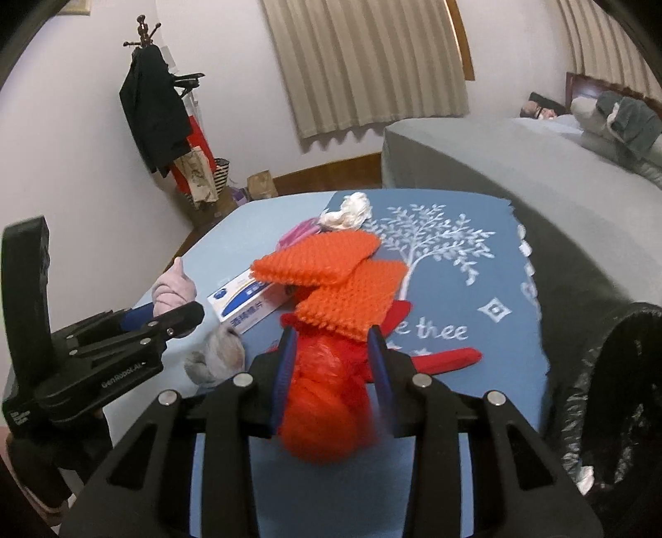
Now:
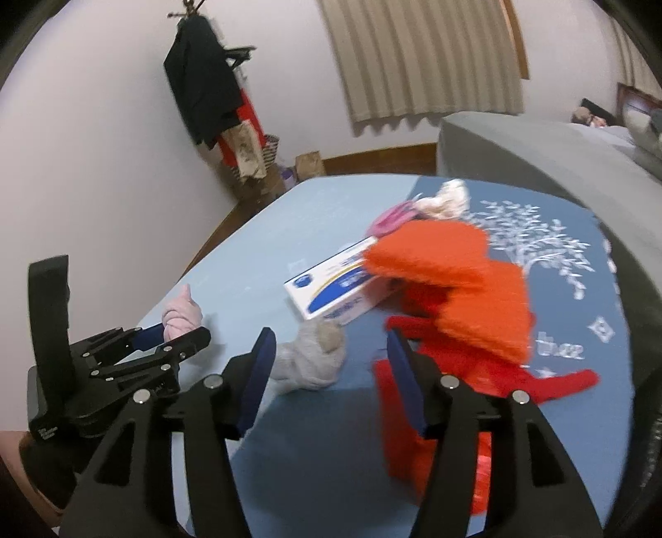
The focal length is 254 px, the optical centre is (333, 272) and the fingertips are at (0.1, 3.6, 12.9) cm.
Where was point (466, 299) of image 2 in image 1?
[324, 294]
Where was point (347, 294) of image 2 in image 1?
[249, 300]
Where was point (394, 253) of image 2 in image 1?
[270, 264]
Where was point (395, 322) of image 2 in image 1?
[285, 318]
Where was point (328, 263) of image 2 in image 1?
[239, 277]
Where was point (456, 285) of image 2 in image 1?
[318, 283]
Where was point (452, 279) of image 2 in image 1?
[314, 279]
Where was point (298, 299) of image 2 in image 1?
[215, 308]
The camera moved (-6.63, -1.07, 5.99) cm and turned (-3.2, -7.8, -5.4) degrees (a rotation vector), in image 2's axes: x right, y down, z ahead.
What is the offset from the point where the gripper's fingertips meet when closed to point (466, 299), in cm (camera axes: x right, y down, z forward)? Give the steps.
Same point in image 1: (324, 294)
Lens distortion: too large to triangulate
Depth: about 14.6 cm
Right of the camera: about 8.5 cm
Down from the camera: about 1.8 cm
Offset = (right, down, depth) - fingertips = (8.5, 1.8, 14.6) - (0.1, 3.6, 12.9) = (8.4, -1.8, 1.7) cm
Between the fingers? no
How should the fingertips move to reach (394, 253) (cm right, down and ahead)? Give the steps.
Same point in image 1: (270, 264)
Lens distortion: small
Corrected for the turn = (270, 264) rotated by (3.2, 7.8, 5.4) degrees = (307, 246)
Parallax in x = 307 - 394 = -87 px
Pixels from centre = 307 - 333 = -26 px
Depth = (focal length * move right - pixels from centre * move ahead) / parallax = (254 * (-6.63) - (-26) * 5.99) / (-87) = (-1684.02 - (-155.74)) / (-87) = -1528.28 / (-87) = 17.6 cm
Right of the camera: about 4.4 cm
Down from the camera: about -1.3 cm
Offset = (right, down, depth) - fingertips = (4.4, -1.3, 17.6) - (0.1, 3.6, 12.9) = (4.3, -4.9, 4.7) cm
Between the fingers? no
